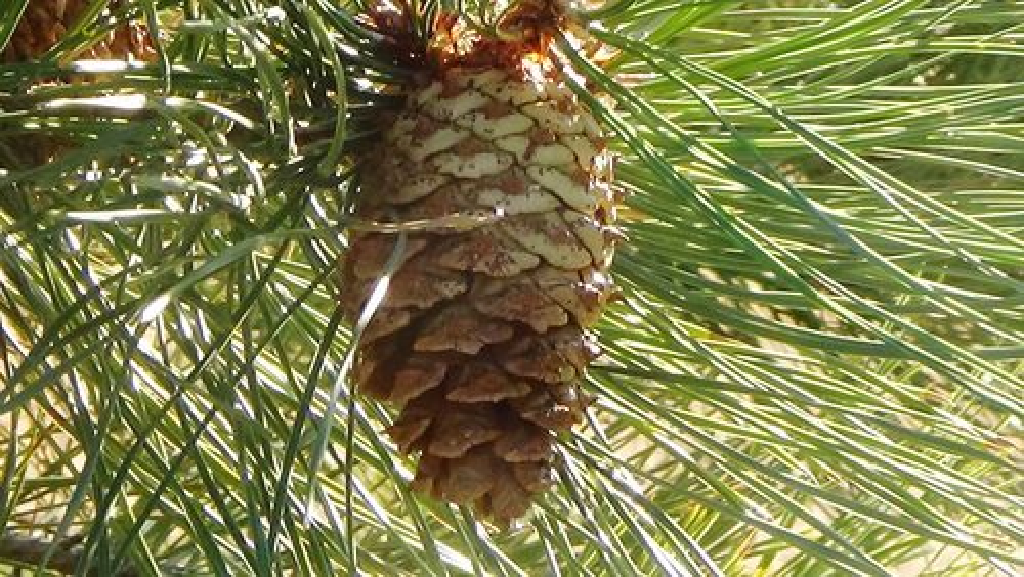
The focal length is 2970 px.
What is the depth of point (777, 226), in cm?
87.4
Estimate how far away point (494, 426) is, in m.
0.808
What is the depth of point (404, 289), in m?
0.799
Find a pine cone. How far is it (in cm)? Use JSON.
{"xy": [486, 277], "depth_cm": 79.9}
